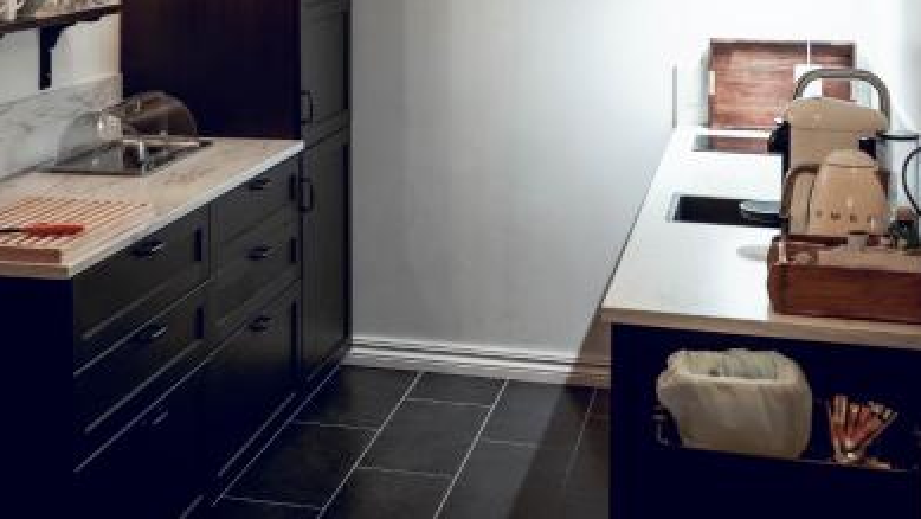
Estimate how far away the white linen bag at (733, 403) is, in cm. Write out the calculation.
Edge pixels: (655, 391), (812, 407)
Actual size ~ 27.8 cm
Apparent size = sqrt((812 - 655)**2 + (407 - 391)**2) = 158 px
Focal length ~ 1530 px
Distance = focal length * actual size / apparent size = 1530 * 27.8 / 158 = 269.2 cm
